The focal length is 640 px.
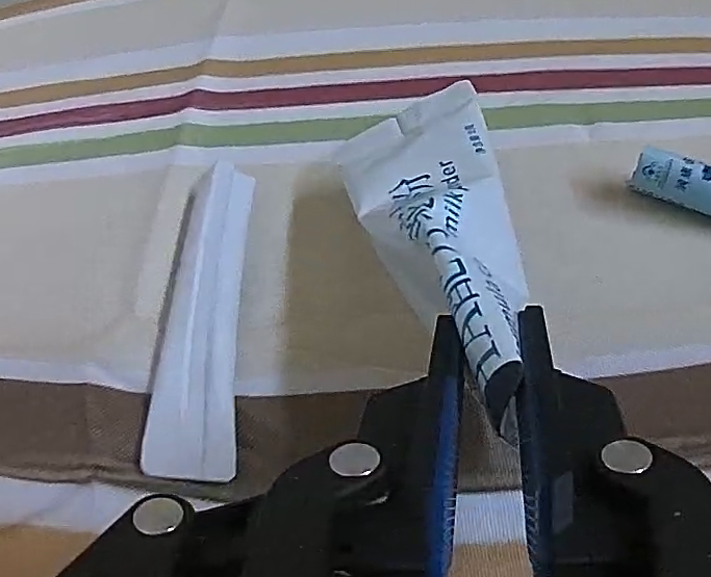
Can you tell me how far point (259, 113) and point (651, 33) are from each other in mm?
158

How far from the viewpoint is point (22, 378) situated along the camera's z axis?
16.8 centimetres

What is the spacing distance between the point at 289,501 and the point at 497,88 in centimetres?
17.6

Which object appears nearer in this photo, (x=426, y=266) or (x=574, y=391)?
(x=574, y=391)

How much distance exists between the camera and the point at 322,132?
21.0 cm

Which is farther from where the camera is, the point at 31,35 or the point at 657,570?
the point at 31,35

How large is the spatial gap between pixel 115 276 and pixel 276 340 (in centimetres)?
5.9

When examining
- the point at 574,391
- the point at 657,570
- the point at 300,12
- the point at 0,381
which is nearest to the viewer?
the point at 657,570

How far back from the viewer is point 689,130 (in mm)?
187

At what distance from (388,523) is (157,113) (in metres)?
0.195

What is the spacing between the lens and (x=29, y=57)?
0.897ft

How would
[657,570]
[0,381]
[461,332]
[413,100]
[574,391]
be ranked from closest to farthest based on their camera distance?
[657,570], [574,391], [461,332], [0,381], [413,100]

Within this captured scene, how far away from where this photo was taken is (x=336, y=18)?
9.96 inches

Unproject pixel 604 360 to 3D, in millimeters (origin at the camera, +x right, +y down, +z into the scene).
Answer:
(60, 19, 148)

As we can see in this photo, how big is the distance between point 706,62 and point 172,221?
0.667 ft

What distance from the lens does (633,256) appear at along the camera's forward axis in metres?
0.164

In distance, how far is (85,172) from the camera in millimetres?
216

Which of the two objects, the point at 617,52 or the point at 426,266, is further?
the point at 617,52

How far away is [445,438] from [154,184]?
0.498 feet

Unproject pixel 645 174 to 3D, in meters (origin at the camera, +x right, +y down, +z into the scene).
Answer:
(0.080, -0.031, 0.162)

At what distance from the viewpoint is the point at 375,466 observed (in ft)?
0.268

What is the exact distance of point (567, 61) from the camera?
21.7 cm

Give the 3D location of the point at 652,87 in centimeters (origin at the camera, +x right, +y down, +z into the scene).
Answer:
(10.5, -7.1, 20.2)
